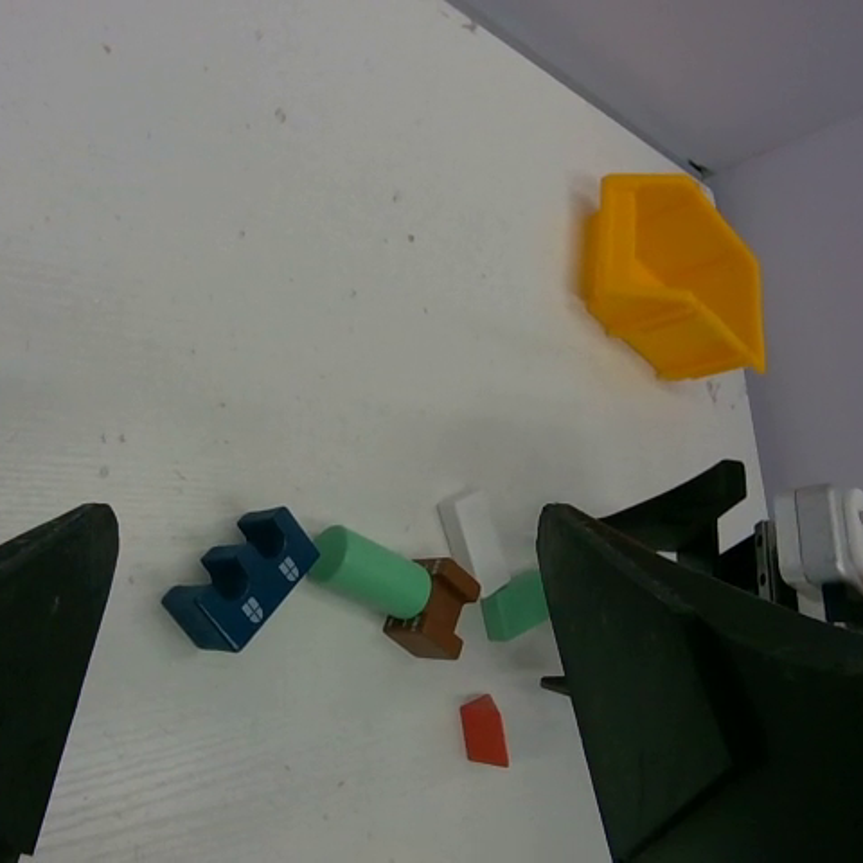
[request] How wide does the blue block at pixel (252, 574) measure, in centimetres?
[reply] Roughly 3.6 centimetres
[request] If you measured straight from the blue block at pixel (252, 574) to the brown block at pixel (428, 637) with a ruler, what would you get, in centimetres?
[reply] Roughly 11.0 centimetres
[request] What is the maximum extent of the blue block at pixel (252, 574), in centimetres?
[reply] Roughly 6.4 centimetres
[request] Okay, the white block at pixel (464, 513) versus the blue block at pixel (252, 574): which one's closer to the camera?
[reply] The blue block
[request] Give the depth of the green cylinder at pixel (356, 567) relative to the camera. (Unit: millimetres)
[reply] Roughly 328 millimetres
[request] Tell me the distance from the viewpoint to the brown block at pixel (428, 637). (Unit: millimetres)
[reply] Roughly 350 millimetres
